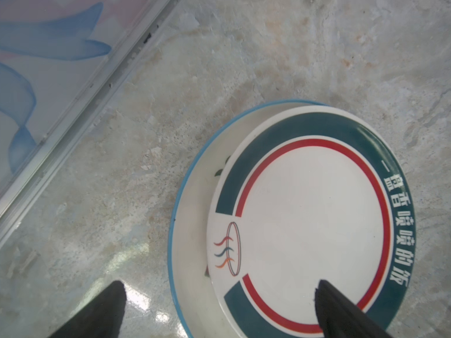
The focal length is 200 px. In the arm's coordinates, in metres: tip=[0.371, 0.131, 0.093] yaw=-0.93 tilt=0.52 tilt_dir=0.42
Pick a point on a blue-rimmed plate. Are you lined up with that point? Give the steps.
Blue-rimmed plate: pixel (187, 241)
Spot straight below the gripper: (212, 264)
Error right in the picture ≈ -0.017 m
Error up in the picture ≈ 0.011 m
Picture right, in the arm's axes = (cos(yaw), sin(yaw)) = (cos(-0.93), sin(-0.93)) = (0.598, -0.802)
Picture up, in the arm's axes = (-sin(yaw), cos(yaw)) = (0.802, 0.598)
Move = error right × picture right + error up × picture up = -0.017 × (0.598, -0.802) + 0.011 × (0.802, 0.598) = (-0.001, 0.020) m
New position = tip + move = (0.371, 0.131) + (-0.001, 0.020) = (0.370, 0.151) m
Distance to move = √((-0.001)² + 0.020²) = 0.02002 m
Lined up (within 0.02 m)? 0.02002 ≥ 0.02, so no
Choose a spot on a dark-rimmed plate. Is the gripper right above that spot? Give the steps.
Dark-rimmed plate: pixel (308, 223)
Spot straight below the gripper: (212, 264)
Error right in the picture ≈ 0.086 m
Error up in the picture ≈ 0.018 m
Picture right, in the arm's axes = (cos(yaw), sin(yaw)) = (cos(-0.93), sin(-0.93)) = (0.598, -0.802)
Picture up, in the arm's axes = (-sin(yaw), cos(yaw)) = (0.802, 0.598)
Move = error right × picture right + error up × picture up = 0.086 × (0.598, -0.802) + 0.018 × (0.802, 0.598) = (0.066, -0.058) m
New position = tip + move = (0.371, 0.131) + (0.066, -0.058) = (0.437, 0.073) m
Distance to move = √(0.066² + (-0.058)²) = 0.088 m
Lined up (within 0.02 m)? 0.088 ≥ 0.02, so no
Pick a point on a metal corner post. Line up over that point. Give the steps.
Metal corner post: pixel (45, 144)
Spot straight below the gripper: (212, 264)
Error right in the picture ≈ -0.138 m
Error up in the picture ≈ 0.082 m
Picture right, in the arm's axes = (cos(yaw), sin(yaw)) = (cos(-0.93), sin(-0.93)) = (0.598, -0.802)
Picture up, in the arm's axes = (-sin(yaw), cos(yaw)) = (0.802, 0.598)
Move = error right × picture right + error up × picture up = -0.138 × (0.598, -0.802) + 0.082 × (0.802, 0.598) = (-0.017, 0.160) m
New position = tip + move = (0.371, 0.131) + (-0.017, 0.160) = (0.354, 0.291) m
Distance to move = √((-0.017)² + 0.160²) = 0.161 m
Lined up before moving (within 0.02 m)? 0.161 ≥ 0.02, so no
